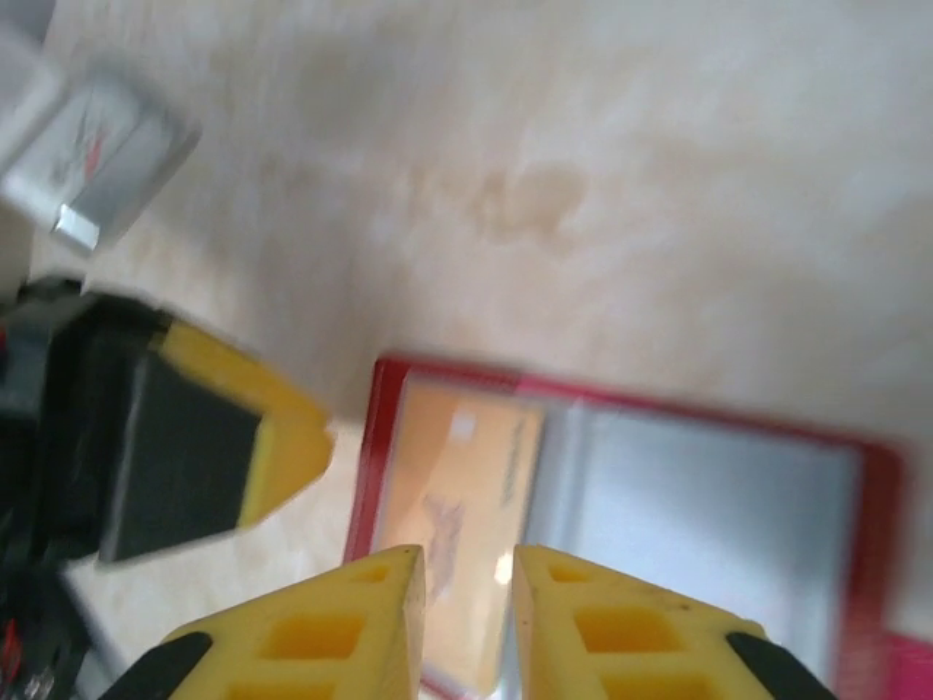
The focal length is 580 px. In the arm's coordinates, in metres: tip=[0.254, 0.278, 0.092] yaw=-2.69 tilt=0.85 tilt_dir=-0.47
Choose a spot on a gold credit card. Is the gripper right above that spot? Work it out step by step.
Gold credit card: at (464, 445)
Going straight down, the gripper lands at: (625, 529)
Offset right in the picture ≈ -0.051 m
Offset up in the picture ≈ 0.024 m
Picture right, in the arm's axes = (cos(yaw), sin(yaw)) = (cos(-2.69), sin(-2.69)) = (-0.900, -0.436)
Picture up, in the arm's axes = (-sin(yaw), cos(yaw)) = (0.436, -0.900)
Move = offset right * picture right + offset up * picture up = -0.051 * (-0.900, -0.436) + 0.024 * (0.436, -0.900) = (0.056, 0.001) m
Target = tip + move = (0.254, 0.278) + (0.056, 0.001) = (0.310, 0.279) m
Distance to move = sqrt(0.056^2 + 0.001^2) = 0.056 m
Lined up (within 0.02 m)? 0.056 >= 0.02, so no
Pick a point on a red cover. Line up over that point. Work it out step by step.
Red cover: at (863, 670)
Going straight down, the gripper lands at: (625, 529)
Offset right in the picture ≈ 0.050 m
Offset up in the picture ≈ -0.028 m
Picture right, in the arm's axes = (cos(yaw), sin(yaw)) = (cos(-2.69), sin(-2.69)) = (-0.900, -0.436)
Picture up, in the arm's axes = (-sin(yaw), cos(yaw)) = (0.436, -0.900)
Move = offset right * picture right + offset up * picture up = 0.050 * (-0.900, -0.436) + (-0.028) * (0.436, -0.900) = (-0.057, 0.003) m
Target = tip + move = (0.254, 0.278) + (-0.057, 0.003) = (0.197, 0.281) m
Distance to move = sqrt((-0.057)^2 + 0.003^2) = 0.057 m
Lined up to begin with (within 0.02 m)? 0.057 >= 0.02, so no
